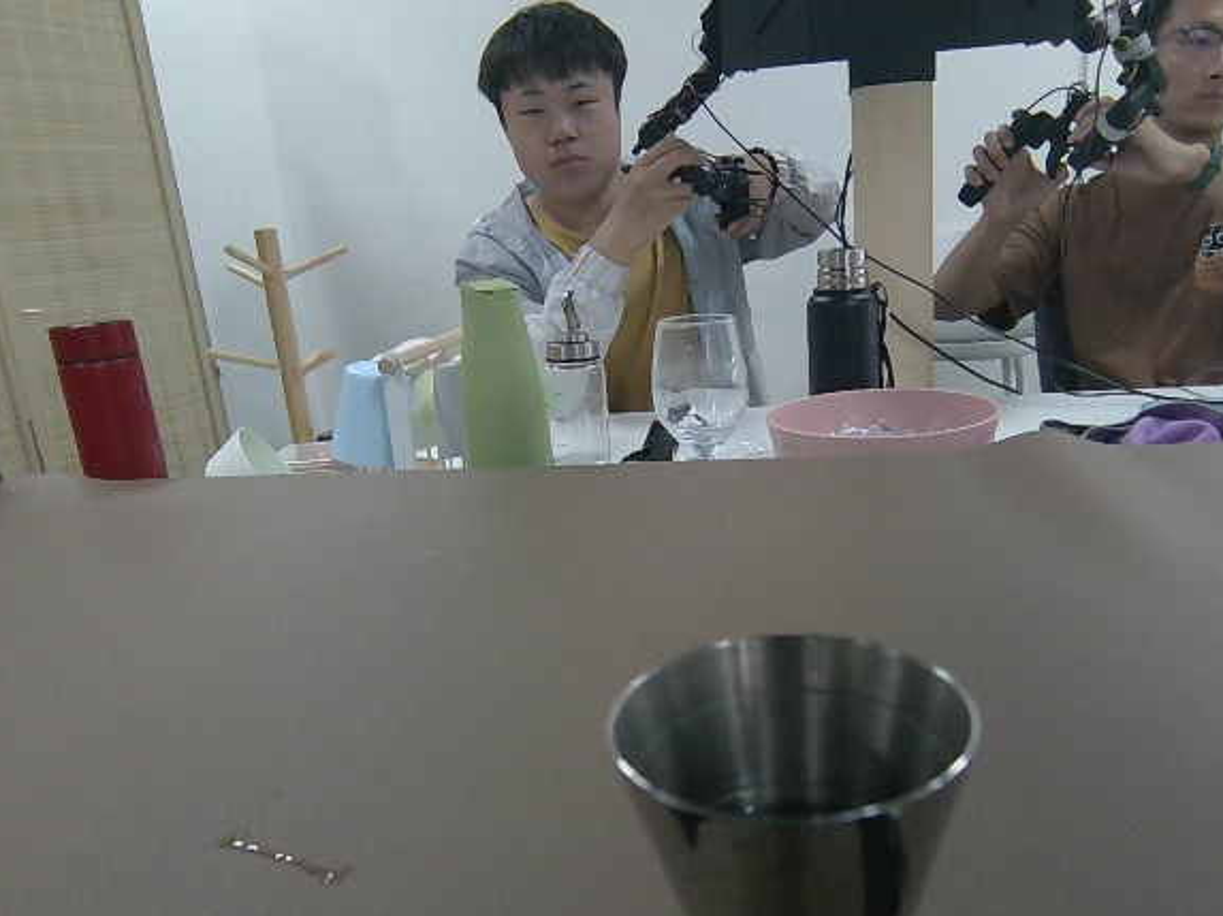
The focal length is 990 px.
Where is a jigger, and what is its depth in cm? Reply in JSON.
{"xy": [795, 767], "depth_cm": 14.9}
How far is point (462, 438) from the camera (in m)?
0.87
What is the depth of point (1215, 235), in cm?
152.0
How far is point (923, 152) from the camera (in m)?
1.19
